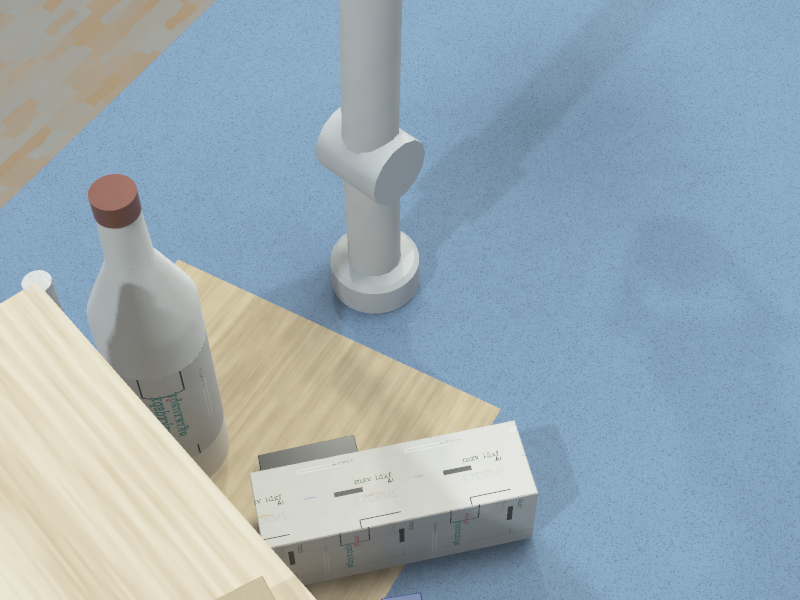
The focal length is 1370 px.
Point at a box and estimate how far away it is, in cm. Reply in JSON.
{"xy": [397, 503], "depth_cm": 96.7}
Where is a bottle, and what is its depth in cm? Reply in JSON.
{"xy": [154, 326], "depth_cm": 90.0}
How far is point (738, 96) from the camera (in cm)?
130.3
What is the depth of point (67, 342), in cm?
76.3
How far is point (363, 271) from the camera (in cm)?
113.2
